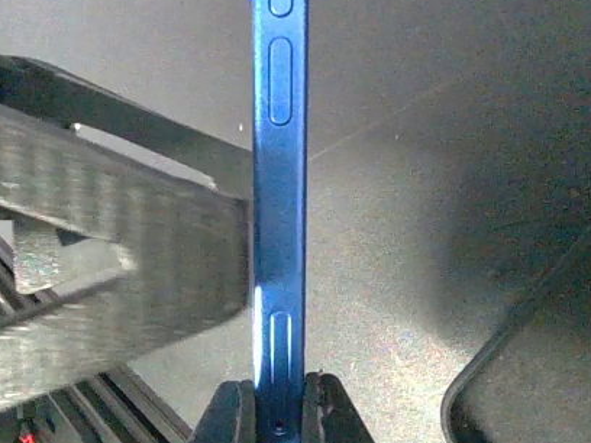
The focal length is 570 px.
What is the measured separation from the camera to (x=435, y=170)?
175 mm

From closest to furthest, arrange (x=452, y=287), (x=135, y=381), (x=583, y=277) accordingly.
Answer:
(x=583, y=277), (x=452, y=287), (x=135, y=381)

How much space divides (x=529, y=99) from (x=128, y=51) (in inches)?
8.82

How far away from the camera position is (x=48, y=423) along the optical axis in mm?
336

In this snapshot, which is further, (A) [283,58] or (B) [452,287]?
(B) [452,287]

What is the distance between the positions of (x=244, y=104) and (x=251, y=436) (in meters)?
0.179

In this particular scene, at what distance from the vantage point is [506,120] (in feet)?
0.525

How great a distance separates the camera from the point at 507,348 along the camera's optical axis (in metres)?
0.159

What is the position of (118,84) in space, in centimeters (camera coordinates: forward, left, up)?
(31.2, 10.0, 7.7)

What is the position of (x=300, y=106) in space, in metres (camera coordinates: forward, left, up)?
(0.077, -0.001, 0.016)

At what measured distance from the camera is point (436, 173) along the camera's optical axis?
175mm

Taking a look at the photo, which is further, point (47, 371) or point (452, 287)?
point (452, 287)

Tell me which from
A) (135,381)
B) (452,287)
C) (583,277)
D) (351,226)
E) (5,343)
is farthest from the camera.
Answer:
(135,381)

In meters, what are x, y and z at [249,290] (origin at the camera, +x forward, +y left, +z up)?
(0.074, 0.006, -0.009)

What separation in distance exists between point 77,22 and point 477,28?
0.276m

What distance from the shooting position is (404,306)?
7.13 inches

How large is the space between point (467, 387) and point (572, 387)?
2.9 cm

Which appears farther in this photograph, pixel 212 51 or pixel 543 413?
pixel 212 51

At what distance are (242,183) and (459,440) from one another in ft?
0.311

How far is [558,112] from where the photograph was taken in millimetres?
151

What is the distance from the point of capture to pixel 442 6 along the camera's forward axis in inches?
6.87

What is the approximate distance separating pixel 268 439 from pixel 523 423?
0.324ft

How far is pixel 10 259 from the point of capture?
0.428m
